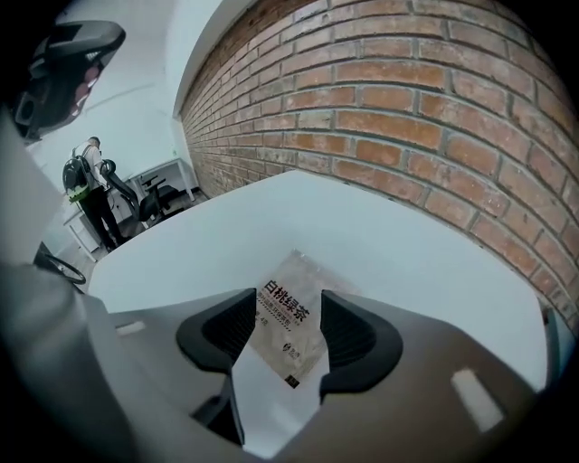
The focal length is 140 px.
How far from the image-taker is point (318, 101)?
0.266m

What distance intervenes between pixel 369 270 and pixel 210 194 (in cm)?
200.9

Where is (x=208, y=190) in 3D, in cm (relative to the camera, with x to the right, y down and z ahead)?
(-108.7, -50.9, 169.0)

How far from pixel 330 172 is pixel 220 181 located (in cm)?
107.0

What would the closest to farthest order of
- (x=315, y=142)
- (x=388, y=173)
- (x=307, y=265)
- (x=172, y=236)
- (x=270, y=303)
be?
(x=270, y=303), (x=307, y=265), (x=172, y=236), (x=388, y=173), (x=315, y=142)

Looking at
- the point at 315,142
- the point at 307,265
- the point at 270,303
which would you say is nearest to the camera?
the point at 270,303

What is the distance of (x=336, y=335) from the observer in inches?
2.70

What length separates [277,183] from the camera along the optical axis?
342 millimetres

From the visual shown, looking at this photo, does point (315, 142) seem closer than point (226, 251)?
No

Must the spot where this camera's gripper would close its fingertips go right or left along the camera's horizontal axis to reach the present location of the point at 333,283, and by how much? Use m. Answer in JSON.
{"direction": "right", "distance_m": 0.053}

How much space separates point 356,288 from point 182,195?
3.024 metres

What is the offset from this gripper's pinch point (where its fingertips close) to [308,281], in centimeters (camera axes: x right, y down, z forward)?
(2.8, 0.2, 2.5)

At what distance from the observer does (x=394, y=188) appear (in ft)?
0.810

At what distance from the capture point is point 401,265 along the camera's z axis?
0.453ft

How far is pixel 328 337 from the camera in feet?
0.250

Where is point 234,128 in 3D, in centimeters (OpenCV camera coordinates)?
(-26.9, -50.2, 58.1)

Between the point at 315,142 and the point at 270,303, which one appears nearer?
the point at 270,303

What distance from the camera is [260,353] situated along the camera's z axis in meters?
0.085

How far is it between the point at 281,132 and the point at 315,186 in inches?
9.77

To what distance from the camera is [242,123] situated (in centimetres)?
51.7

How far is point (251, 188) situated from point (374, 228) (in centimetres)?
27.5

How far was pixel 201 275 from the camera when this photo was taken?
140 millimetres

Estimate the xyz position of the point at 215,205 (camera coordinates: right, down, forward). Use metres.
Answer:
(-0.150, -0.045, 0.264)

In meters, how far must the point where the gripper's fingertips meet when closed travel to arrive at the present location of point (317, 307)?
0.040

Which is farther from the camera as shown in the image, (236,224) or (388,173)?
(388,173)

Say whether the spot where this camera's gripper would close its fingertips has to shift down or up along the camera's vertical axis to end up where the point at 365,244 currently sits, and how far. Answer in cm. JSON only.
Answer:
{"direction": "up", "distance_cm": 3.0}

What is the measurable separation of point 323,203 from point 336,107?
23.9 centimetres
